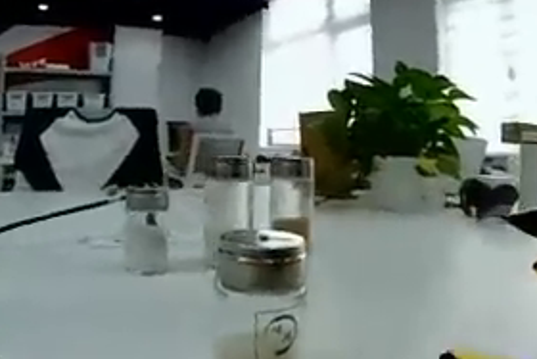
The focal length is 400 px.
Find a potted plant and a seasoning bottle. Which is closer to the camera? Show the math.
Potted plant: pixel (397, 127), depth ≈ 88.6 cm
Seasoning bottle: pixel (261, 263), depth ≈ 17.7 cm
Compare the depths: 17.7 < 88.6
Answer: seasoning bottle
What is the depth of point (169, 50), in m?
5.49
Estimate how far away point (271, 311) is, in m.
0.18
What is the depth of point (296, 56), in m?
3.92
